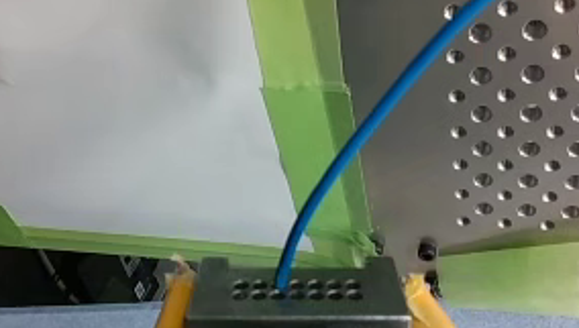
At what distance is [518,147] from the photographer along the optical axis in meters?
0.281

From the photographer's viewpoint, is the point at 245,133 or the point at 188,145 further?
the point at 188,145

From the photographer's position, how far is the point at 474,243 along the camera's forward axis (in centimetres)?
33.2

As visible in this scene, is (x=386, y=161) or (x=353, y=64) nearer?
(x=353, y=64)

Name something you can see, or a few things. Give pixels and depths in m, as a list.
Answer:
- perforated metal table (567,102): 0.259 m

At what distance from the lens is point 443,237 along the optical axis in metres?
0.336

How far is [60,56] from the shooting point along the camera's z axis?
1.108 feet

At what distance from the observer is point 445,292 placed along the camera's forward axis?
1.150 feet

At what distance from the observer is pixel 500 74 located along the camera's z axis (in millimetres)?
259

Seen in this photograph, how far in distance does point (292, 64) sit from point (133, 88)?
0.317ft

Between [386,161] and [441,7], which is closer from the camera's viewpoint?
[441,7]

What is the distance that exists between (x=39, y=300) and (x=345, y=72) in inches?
26.87

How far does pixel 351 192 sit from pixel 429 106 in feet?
0.238

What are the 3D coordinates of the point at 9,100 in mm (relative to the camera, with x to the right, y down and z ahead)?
(-174, -39, 386)

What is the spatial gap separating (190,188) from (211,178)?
0.82 inches

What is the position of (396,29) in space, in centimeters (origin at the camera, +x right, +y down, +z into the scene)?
(4.4, -5.5, 25.8)

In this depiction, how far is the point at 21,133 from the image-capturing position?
1.315ft

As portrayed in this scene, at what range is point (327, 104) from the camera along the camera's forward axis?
11.61 inches
